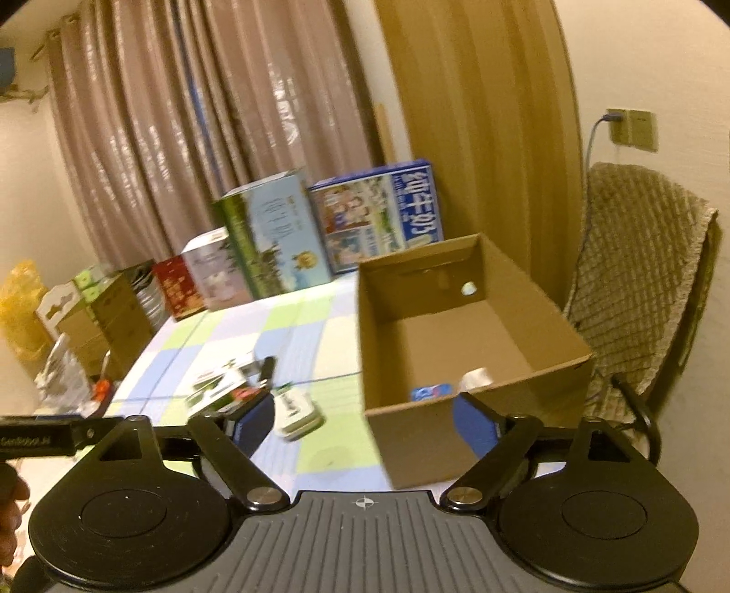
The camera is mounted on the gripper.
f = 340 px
Report the depth value at the cardboard box at column 411, row 438. -> Somewhere near 11.4 inches.
What depth does the camera see pixel column 333, row 372 at? -> Estimated at 21.3 inches.
how far behind the adapter at column 299, row 413, depth-wise, is pixel column 610, row 287? -> Roughly 10.0 inches.
At what distance from the camera does pixel column 490, row 319 appear? -> About 21.5 inches.
In terms of distance from the camera, does pixel column 508, row 191 exceed pixel column 544, row 283? Answer yes or no. -> no
Depth estimate for pixel column 499, row 267, please. -> Pixel column 499, row 267 sits about 18.7 inches away.
Could you work out the distance between the cardboard box at column 411, row 438 and the adapter at column 299, row 413? -> Roughly 7.6 inches.
